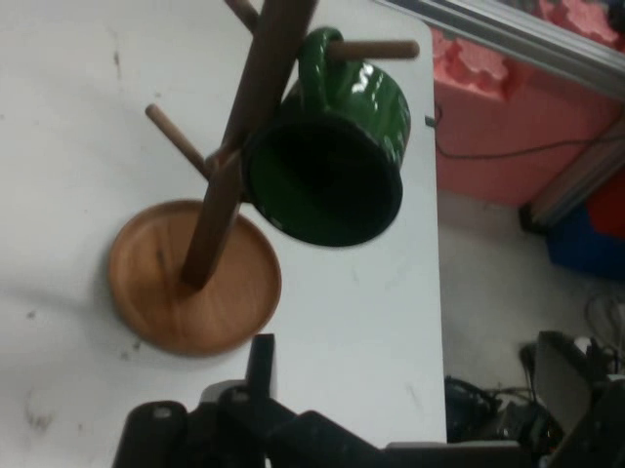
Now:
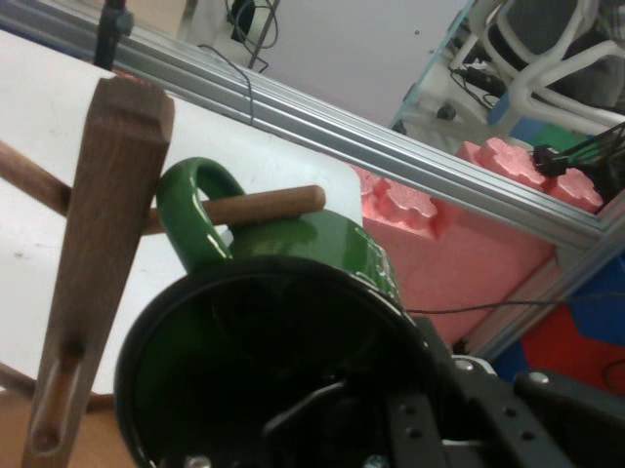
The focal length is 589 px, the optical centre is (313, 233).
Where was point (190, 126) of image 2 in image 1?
out of view
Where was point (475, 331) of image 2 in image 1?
[540, 193]
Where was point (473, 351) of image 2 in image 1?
[537, 214]
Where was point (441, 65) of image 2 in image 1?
out of view
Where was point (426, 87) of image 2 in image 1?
out of view
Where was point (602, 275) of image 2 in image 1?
out of view
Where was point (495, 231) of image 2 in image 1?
[565, 91]
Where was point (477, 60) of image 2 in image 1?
out of view
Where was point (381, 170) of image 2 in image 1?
[454, 29]
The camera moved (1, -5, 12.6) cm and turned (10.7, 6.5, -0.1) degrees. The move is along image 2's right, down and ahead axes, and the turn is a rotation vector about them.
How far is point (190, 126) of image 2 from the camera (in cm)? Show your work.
In image 1: out of view, so can't triangulate
Depth ≈ 70.5 cm
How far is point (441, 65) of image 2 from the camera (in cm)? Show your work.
In image 1: out of view, so can't triangulate
Depth ≈ 278.7 cm
